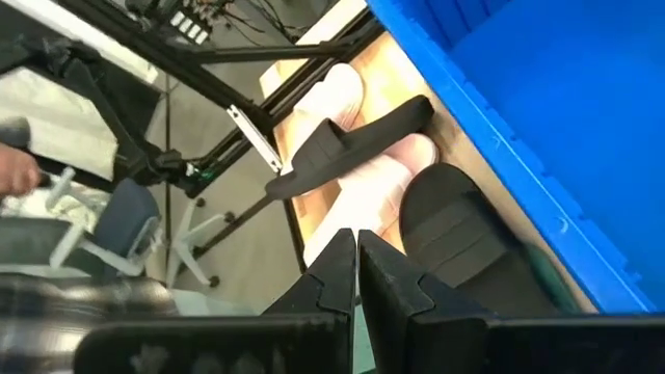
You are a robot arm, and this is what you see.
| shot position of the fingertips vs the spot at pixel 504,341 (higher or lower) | Higher. |
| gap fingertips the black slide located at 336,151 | 35.1 centimeters. |
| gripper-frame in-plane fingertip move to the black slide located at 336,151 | Left by 0.5 centimeters, down by 6.2 centimeters. |
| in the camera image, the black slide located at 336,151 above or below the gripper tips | Above. |
